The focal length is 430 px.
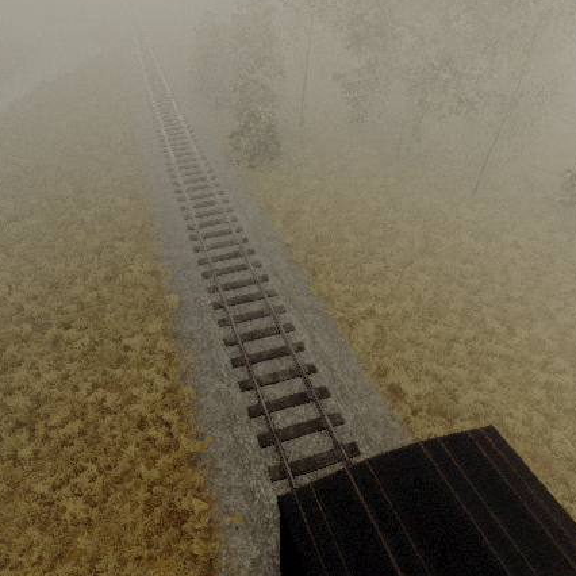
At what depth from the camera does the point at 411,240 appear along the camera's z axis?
66.4 feet

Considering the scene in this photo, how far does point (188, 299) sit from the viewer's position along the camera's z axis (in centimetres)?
1658

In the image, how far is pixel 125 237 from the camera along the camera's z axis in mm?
20798

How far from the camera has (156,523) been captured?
10.4 m

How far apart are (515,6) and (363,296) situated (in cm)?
1392

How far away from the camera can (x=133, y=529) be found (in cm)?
1041

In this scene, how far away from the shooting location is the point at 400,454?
6085mm

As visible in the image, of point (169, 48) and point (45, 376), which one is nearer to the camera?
point (45, 376)

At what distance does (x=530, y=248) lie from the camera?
19063 mm

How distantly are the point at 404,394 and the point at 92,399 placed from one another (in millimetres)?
9806

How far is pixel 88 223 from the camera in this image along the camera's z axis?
21544 mm

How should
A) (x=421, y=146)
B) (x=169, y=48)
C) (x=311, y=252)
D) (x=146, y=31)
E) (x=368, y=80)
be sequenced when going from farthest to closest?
(x=146, y=31), (x=169, y=48), (x=368, y=80), (x=421, y=146), (x=311, y=252)

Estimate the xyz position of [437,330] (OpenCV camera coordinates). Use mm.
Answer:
(5132, 1527, 15564)

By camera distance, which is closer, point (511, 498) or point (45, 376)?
point (511, 498)

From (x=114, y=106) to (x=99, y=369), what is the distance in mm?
29433

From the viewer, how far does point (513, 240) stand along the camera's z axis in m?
20.1

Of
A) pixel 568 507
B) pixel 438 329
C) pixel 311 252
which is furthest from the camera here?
pixel 311 252

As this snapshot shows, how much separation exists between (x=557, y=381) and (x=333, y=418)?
23.7ft

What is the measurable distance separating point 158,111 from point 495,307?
2879cm

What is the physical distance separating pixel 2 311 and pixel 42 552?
10.4m

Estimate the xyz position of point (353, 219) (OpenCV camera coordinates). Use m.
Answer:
(3.12, -3.30, 21.81)

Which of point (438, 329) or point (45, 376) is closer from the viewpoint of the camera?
point (45, 376)
